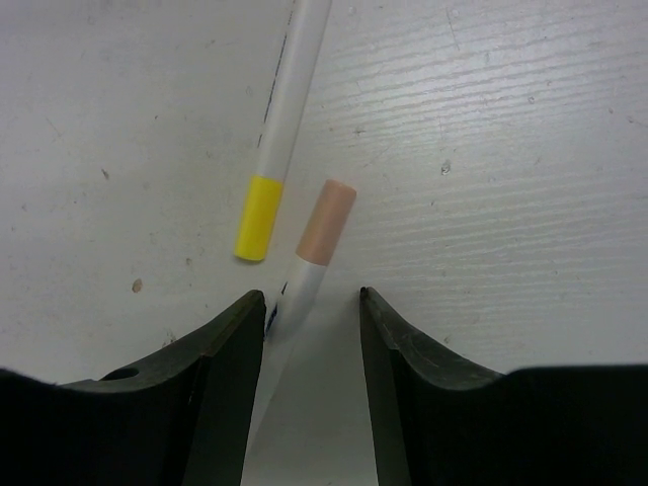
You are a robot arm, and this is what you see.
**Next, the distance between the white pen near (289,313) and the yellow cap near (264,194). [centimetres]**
distance from the white pen near (289,313) to the yellow cap near (264,194) is roughly 4.6 cm

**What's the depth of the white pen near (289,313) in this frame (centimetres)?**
The white pen near (289,313) appears at a camera distance of 15.3 cm.

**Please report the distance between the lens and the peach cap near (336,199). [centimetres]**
The distance between the lens and the peach cap near (336,199) is 14.8 cm.

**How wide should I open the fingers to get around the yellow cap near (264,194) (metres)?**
The width of the yellow cap near (264,194) is 0.012 m.

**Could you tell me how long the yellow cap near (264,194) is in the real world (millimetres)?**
Physically, the yellow cap near (264,194) is about 31 mm in length.

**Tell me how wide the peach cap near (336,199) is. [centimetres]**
From the image, the width of the peach cap near (336,199) is estimated at 1.3 cm.

